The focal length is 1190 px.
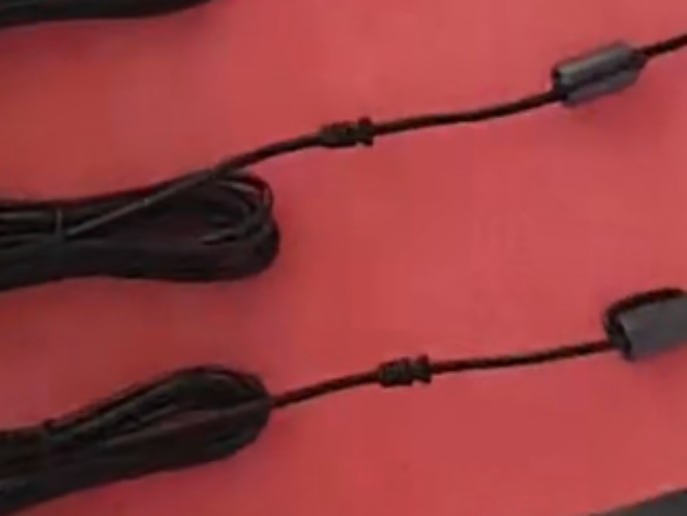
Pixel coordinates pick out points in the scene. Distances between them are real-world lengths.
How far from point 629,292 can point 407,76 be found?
114 mm

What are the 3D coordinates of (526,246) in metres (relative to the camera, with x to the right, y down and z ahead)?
(0.068, -0.004, 0.438)

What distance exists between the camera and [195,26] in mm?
424

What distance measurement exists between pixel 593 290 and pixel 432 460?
0.281 ft

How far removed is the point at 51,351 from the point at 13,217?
0.167 ft

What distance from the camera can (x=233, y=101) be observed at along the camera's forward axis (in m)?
0.43

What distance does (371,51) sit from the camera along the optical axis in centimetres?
42.4

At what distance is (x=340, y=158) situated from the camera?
435 mm

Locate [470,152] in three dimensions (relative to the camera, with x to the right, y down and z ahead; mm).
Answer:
(47, -39, 437)

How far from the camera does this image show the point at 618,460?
17.25 inches

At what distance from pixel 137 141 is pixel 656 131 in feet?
0.63

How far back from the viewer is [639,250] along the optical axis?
1.435ft

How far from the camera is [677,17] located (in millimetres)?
438

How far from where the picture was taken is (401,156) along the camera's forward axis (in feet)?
1.43

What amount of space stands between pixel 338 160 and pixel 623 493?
0.528 ft

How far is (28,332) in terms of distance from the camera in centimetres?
42.8

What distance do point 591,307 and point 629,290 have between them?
1.6cm

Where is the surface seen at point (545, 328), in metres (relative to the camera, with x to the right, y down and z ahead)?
(0.074, 0.026, 0.434)
